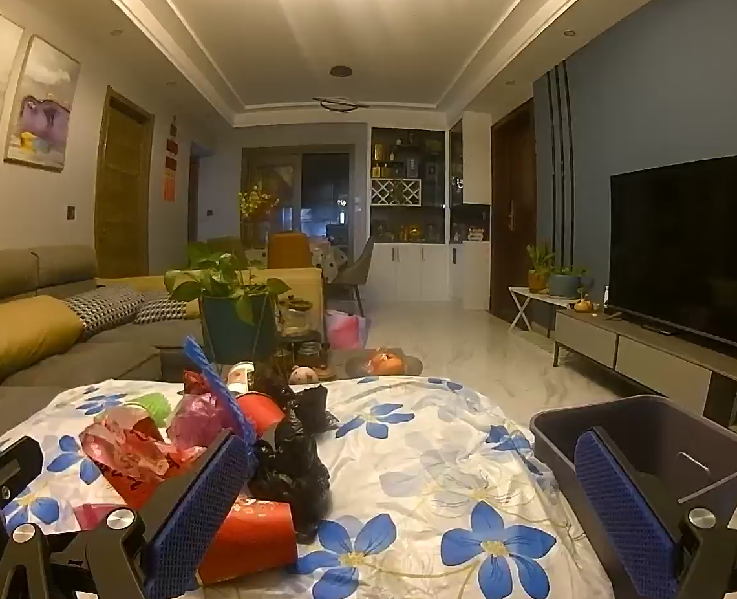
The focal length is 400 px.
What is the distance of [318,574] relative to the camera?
0.245 m

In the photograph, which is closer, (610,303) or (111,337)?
(111,337)

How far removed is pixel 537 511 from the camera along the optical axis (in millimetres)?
300

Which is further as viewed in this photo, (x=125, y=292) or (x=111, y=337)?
(x=125, y=292)

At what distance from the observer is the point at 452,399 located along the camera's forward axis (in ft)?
1.865

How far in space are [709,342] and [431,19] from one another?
3056 mm

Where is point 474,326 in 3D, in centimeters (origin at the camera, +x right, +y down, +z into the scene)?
(102.0, 25.6, 377.3)

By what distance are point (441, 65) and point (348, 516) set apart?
13.931 ft

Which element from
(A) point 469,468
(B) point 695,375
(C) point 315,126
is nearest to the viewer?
(A) point 469,468

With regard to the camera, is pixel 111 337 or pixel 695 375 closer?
pixel 695 375

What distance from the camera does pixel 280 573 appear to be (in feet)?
0.808

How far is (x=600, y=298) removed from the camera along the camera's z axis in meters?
2.462

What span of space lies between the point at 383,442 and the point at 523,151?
4.047 meters

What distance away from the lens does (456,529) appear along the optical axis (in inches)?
11.04

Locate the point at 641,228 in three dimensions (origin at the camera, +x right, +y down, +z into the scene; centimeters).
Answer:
(147.4, -42.0, 179.2)

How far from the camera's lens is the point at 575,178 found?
108.18 inches

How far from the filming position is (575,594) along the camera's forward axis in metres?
0.216

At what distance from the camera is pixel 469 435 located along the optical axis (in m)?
0.420

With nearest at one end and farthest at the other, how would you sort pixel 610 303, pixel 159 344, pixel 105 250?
pixel 159 344
pixel 610 303
pixel 105 250

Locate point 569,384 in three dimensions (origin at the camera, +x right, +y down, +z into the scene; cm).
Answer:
(118.1, 49.4, 210.6)

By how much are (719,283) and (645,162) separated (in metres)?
1.000

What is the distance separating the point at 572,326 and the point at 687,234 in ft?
3.055

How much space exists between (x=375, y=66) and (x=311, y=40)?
33.34 inches
